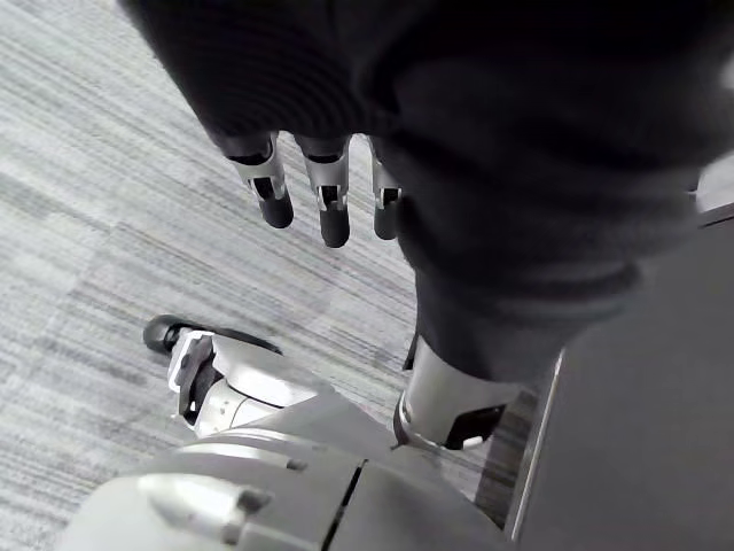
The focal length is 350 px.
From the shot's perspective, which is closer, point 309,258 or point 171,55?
point 171,55

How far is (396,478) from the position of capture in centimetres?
11.4

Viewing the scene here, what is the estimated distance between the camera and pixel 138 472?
10.2cm

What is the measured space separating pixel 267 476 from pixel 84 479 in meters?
0.519

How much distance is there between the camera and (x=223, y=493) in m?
0.090

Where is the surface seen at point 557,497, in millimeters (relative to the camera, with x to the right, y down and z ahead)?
(165, 188, 316)

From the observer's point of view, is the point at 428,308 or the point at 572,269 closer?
the point at 572,269

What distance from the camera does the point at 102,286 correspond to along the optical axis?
47.3 cm

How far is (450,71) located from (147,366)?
555 millimetres

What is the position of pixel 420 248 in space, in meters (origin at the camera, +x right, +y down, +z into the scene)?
(0.010, -0.010, 0.081)

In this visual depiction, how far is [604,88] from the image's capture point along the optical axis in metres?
0.046

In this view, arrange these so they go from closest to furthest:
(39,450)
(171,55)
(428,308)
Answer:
(171,55)
(428,308)
(39,450)

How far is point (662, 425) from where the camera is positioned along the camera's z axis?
26.4 centimetres

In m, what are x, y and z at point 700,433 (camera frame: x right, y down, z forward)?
(0.225, 0.100, 0.240)

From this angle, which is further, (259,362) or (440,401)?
(259,362)

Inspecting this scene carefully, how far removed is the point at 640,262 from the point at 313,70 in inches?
2.92

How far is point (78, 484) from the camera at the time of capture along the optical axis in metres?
0.440

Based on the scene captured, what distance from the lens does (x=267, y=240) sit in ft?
1.780

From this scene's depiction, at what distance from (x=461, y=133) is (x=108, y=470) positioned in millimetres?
597

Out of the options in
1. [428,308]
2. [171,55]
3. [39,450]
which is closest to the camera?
[171,55]

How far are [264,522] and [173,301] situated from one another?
48.7 centimetres

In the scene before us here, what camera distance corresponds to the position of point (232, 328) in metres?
0.513
